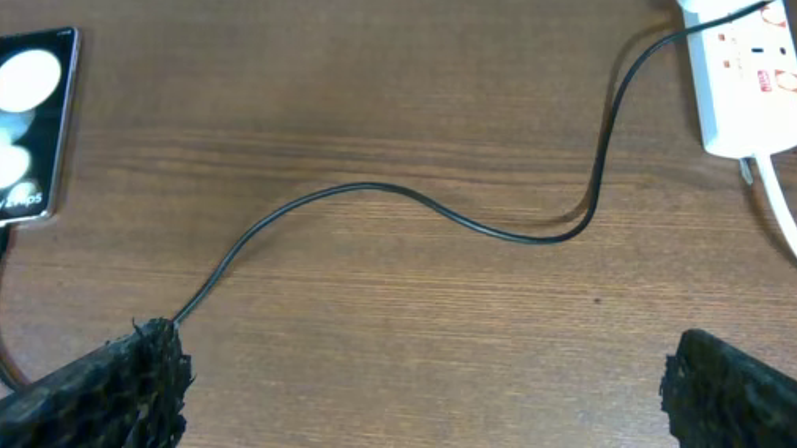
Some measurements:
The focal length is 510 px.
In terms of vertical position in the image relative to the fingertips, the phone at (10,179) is further up.
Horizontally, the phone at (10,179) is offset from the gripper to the left.
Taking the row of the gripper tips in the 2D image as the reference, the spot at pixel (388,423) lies below it.
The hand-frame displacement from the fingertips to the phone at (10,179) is 12.2 inches left, 3.7 inches down and 10.2 inches forward.
